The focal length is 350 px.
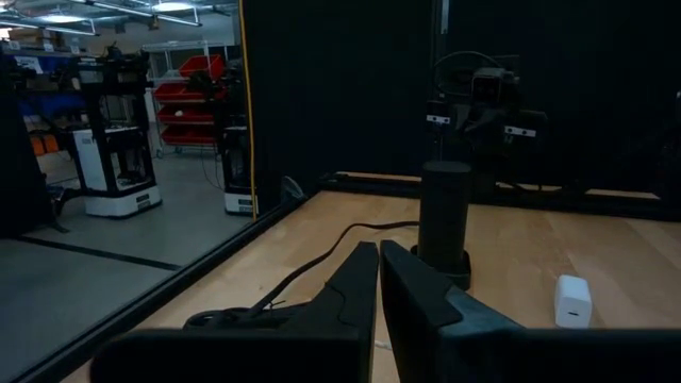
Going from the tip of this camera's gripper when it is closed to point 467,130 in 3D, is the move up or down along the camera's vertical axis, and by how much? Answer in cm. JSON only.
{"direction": "up", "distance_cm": 11.9}

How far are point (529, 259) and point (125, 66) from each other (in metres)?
3.253

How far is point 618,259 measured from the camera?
0.494 m

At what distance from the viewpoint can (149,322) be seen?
0.391 m

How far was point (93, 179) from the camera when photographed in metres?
3.043

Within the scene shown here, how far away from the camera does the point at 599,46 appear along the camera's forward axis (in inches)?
36.06

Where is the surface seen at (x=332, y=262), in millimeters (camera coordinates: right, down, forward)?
(-16, 100, 512)

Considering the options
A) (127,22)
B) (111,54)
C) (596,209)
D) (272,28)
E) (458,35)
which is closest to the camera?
(596,209)

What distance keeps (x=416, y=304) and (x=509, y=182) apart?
31.29 inches

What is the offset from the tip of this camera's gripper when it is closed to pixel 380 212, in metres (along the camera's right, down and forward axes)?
(0.066, 0.016, 0.594)

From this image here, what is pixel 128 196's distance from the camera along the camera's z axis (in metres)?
3.123

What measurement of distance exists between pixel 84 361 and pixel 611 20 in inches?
49.93

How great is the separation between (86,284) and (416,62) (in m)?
2.276

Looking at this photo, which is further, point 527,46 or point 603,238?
point 527,46

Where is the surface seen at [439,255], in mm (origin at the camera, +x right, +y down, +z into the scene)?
(124, 78, 442)

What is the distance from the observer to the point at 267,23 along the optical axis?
1425 millimetres

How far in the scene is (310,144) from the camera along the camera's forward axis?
1477 mm

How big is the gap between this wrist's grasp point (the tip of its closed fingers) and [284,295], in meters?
0.353

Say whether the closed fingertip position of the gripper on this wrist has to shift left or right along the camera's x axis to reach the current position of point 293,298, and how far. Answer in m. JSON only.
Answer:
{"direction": "left", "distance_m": 0.072}

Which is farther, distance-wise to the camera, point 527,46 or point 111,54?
point 111,54

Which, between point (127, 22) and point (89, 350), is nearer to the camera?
point (89, 350)

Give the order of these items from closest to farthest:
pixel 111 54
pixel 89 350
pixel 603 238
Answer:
pixel 89 350 → pixel 603 238 → pixel 111 54

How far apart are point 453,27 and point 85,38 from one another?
17.143 feet

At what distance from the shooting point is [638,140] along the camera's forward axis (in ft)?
3.008

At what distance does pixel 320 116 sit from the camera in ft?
4.643

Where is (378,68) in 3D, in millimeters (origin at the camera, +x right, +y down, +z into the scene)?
(128, -459, 1250)

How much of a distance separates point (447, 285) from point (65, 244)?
337.3 cm
